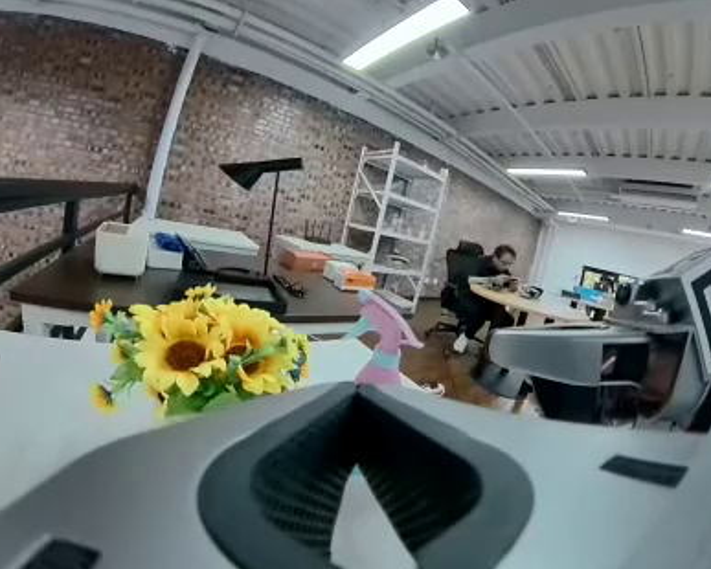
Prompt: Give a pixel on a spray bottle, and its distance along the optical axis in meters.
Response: (386, 334), 0.33 metres

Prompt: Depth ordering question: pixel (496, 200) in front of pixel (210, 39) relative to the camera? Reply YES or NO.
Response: NO

